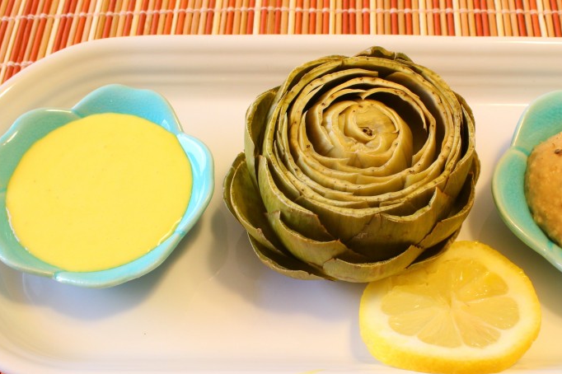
Depth reading at the yellow hollandaise sauce at [99, 192]?
316 mm

Which is farther away in this picture, the surface at [419, 372] or the scalloped bowl rim at [49, 123]?
the scalloped bowl rim at [49, 123]

which is nearer, the steamed artichoke or the surface at [512, 73]
the steamed artichoke

From the camera, how far is the lemon slice?
290 mm

From the camera, how far is the surface at [163, 144]?
327 mm

